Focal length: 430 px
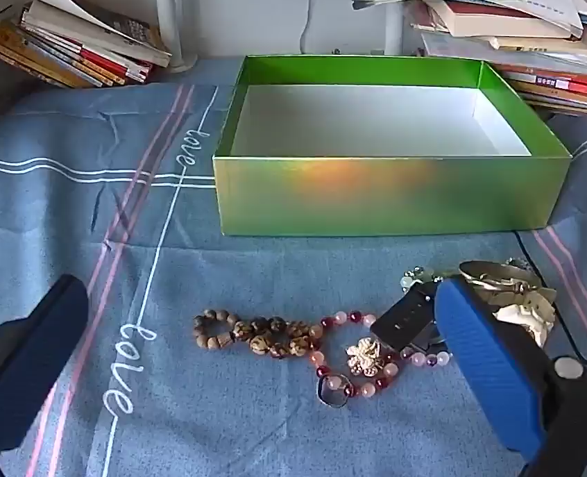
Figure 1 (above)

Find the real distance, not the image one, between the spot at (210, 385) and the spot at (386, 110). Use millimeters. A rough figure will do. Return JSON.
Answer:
{"answer_mm": 349}
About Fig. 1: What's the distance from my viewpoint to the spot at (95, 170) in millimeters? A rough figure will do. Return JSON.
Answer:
{"answer_mm": 398}
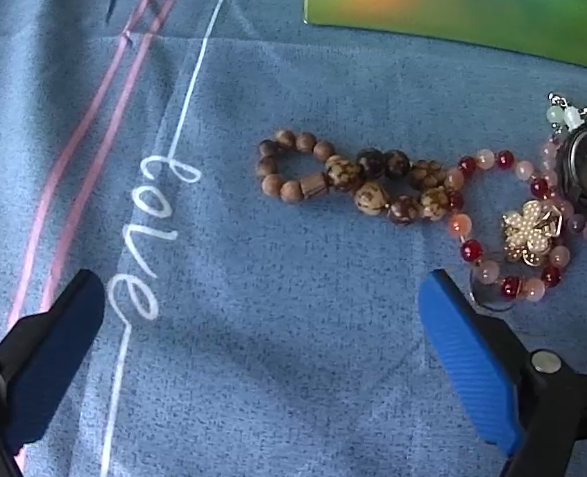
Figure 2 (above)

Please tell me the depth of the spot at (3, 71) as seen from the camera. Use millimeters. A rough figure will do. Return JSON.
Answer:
{"answer_mm": 185}
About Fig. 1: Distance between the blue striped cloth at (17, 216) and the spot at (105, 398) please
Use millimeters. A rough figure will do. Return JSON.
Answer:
{"answer_mm": 218}
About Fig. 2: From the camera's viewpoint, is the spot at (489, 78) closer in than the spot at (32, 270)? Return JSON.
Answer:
{"answer": false}
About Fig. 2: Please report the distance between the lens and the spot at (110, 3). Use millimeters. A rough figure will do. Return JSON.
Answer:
{"answer_mm": 211}
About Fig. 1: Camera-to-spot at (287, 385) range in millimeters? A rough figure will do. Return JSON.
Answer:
{"answer_mm": 240}
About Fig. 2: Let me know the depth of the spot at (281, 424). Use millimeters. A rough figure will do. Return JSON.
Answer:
{"answer_mm": 120}
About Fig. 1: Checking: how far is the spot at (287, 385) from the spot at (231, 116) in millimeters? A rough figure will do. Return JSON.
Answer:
{"answer_mm": 218}
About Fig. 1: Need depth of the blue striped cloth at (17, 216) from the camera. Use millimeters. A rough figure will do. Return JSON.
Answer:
{"answer_mm": 340}
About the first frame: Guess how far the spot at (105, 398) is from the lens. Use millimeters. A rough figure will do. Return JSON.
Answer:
{"answer_mm": 224}
